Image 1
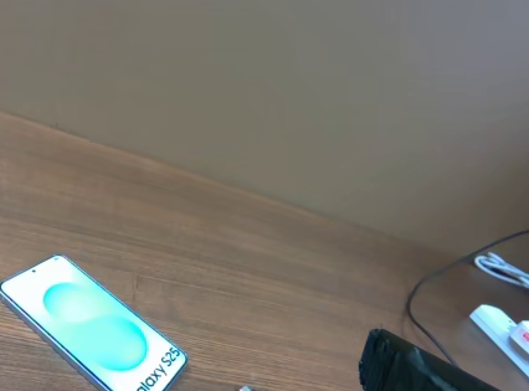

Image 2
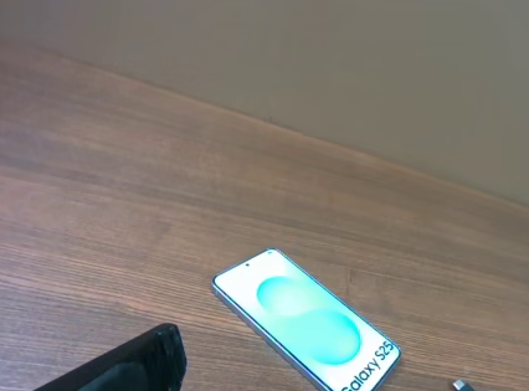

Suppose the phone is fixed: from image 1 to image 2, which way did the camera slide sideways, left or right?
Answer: Left.
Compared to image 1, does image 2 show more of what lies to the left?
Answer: Yes.
